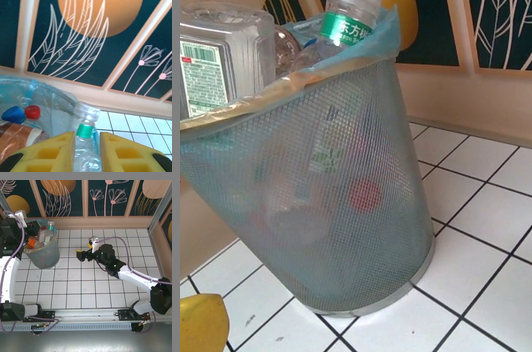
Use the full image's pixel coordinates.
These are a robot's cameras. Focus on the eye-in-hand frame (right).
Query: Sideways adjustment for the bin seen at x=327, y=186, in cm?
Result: 5.4 centimeters to the left.
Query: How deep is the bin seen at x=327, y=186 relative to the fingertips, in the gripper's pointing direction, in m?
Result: 0.192 meters forward.
